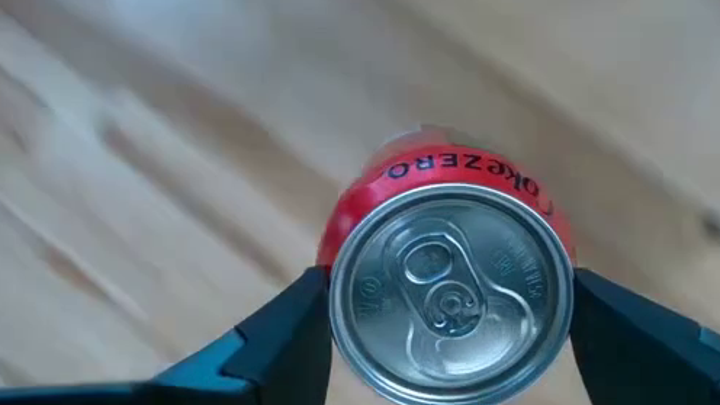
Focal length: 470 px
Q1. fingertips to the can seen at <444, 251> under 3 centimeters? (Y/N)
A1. Y

